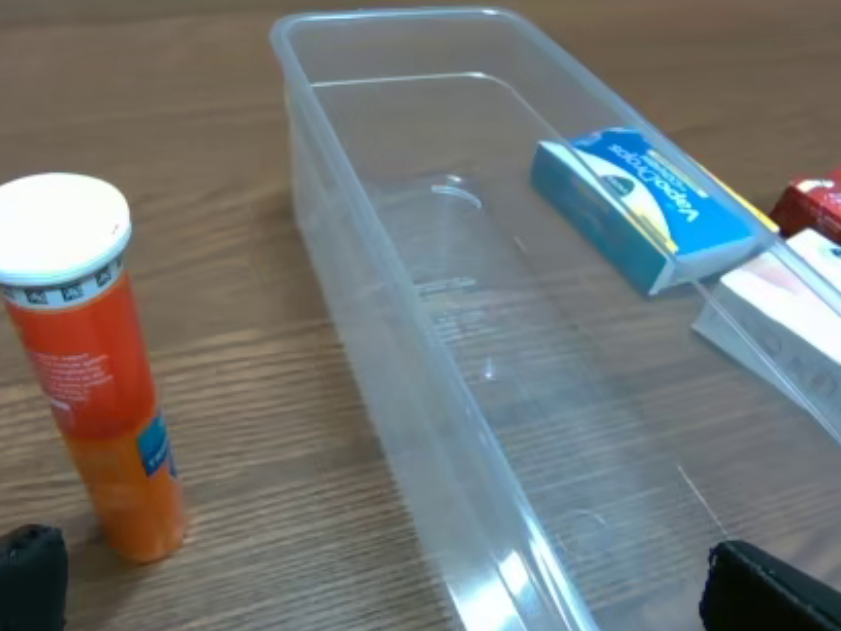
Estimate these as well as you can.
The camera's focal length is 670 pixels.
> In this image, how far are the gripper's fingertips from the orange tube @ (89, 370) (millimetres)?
~94mm
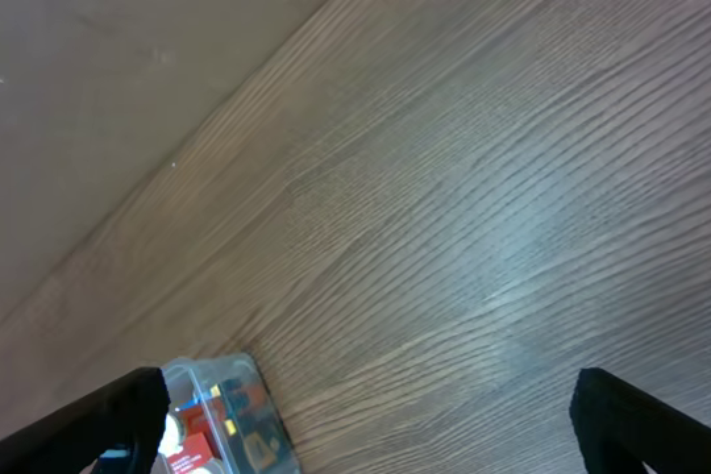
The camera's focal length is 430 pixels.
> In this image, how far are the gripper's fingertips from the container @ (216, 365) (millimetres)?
~414mm
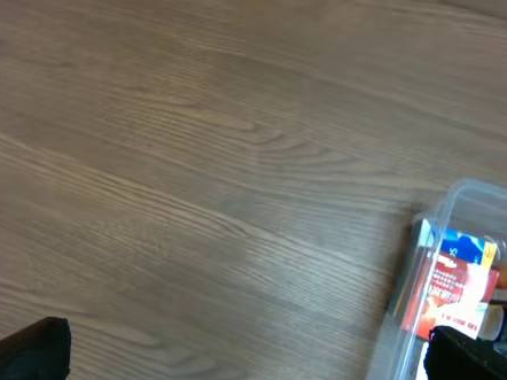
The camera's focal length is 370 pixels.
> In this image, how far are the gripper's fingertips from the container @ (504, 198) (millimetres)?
~355mm
